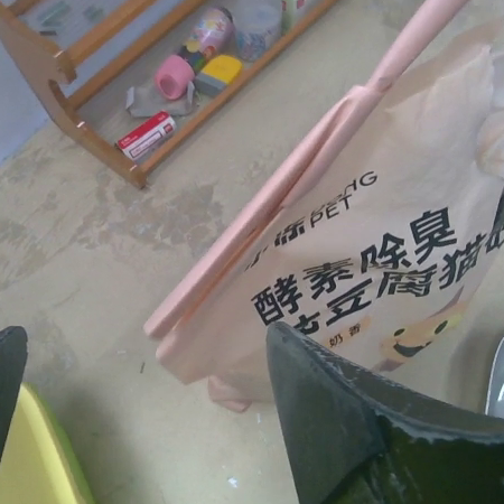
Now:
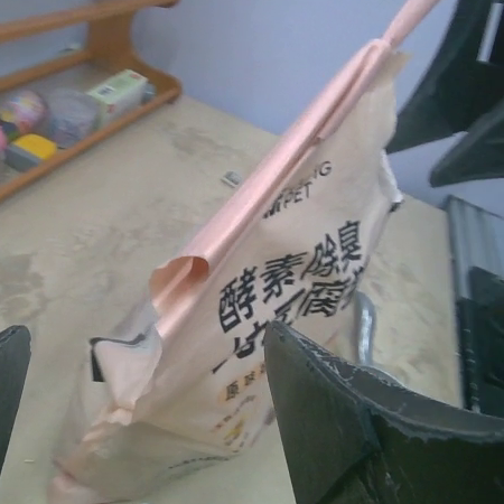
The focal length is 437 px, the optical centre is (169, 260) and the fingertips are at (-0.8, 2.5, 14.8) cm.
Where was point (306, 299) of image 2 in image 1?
[384, 283]
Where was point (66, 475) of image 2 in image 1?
[219, 377]
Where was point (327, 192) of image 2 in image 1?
[377, 197]
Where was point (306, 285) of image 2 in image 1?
[373, 276]
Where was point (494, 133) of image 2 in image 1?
out of view
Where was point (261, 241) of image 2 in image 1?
[285, 260]
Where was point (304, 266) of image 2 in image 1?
[357, 265]
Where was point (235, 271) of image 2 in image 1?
[265, 283]
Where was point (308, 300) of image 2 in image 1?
[388, 284]
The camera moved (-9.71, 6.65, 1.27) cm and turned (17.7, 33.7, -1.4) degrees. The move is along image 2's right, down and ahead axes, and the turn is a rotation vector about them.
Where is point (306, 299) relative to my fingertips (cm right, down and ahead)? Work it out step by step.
Same point in image 1: (384, 283)
Lens distortion: small
Corrected for the turn = (384, 283) rotated by (-17.7, -33.7, 1.4) degrees = (112, 422)
Parallax in x = 112 − 306 = -194 px
Pixels from centre = 112 − 169 = -57 px
Depth = (focal length × move right − pixels from centre × move ahead) / parallax = (437 × (-9.71) − (-57) × 1.27) / (-194) = (-4243.27 − (-72.39)) / (-194) = -4170.88 / (-194) = 21.5 cm
Right of the camera = (x − centre x) × depth / focal length = (306 − 169) × 21.5 / 437 = 6.7 cm
Down from the camera = (y − centre y) × depth / focal length = (299 − 260) × 21.5 / 437 = 1.9 cm
From the fingertips = (right, down, depth) − fingertips = (6.7, 1.9, 21.5) − (-0.8, 2.5, 14.8) = (7.5, -0.6, 6.7) cm
Would closing now pinch that exact spot? no
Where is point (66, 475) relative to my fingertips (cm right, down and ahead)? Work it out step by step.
Same point in image 1: (219, 377)
Lens distortion: small
Corrected for the turn = (219, 377) rotated by (-17.7, -33.7, 1.4) degrees = (-79, 571)
Parallax in x = -79 − 66 = -145 px
Pixels from centre = -79 − 169 = -248 px
Depth = (focal length × move right − pixels from centre × move ahead) / parallax = (437 × (-9.71) − (-248) × 1.27) / (-145) = (-4243.27 − (-314.96)) / (-145) = -3928.31 / (-145) = 27.1 cm
Right of the camera = (x − centre x) × depth / focal length = (66 − 169) × 27.1 / 437 = -6.4 cm
Down from the camera = (y − centre y) × depth / focal length = (475 − 260) × 27.1 / 437 = 13.3 cm
From the fingertips = (right, down, depth) − fingertips = (-6.4, 13.3, 27.1) − (-0.8, 2.5, 14.8) = (-5.6, 10.8, 12.3) cm
Would closing now pinch that exact spot? no
